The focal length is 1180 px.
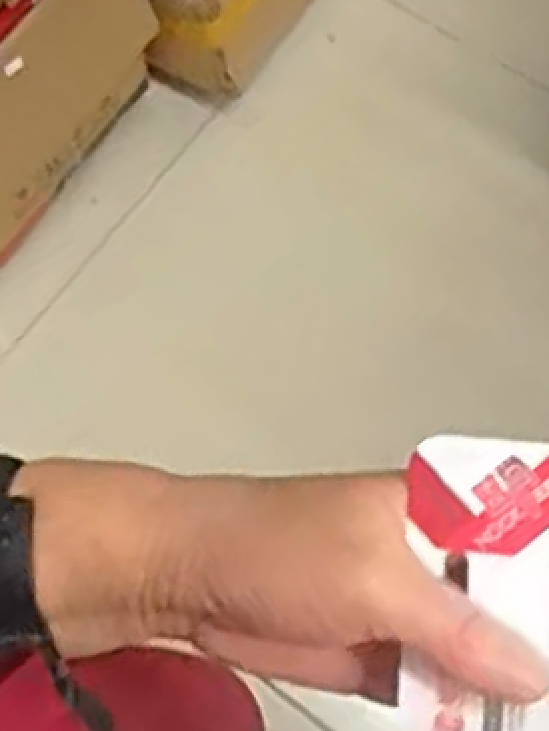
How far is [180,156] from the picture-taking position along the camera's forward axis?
4.867 ft

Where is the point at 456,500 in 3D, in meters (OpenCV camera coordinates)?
(0.050, 0.037, 0.332)

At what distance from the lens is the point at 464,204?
147.3 centimetres

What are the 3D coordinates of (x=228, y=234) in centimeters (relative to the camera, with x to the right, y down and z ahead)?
(-5.8, -16.7, 147.9)

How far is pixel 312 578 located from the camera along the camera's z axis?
322mm

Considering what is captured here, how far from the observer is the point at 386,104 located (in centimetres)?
144.8

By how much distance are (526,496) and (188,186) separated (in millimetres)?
1180

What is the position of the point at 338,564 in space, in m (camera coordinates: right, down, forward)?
(0.017, 0.052, 0.320)

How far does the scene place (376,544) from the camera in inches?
12.55

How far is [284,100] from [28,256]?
378mm

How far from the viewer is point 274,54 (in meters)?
1.532

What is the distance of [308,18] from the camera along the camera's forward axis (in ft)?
5.079

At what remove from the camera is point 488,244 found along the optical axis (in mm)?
1479

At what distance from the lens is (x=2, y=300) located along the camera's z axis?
4.761 feet

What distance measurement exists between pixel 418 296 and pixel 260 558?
1200 mm
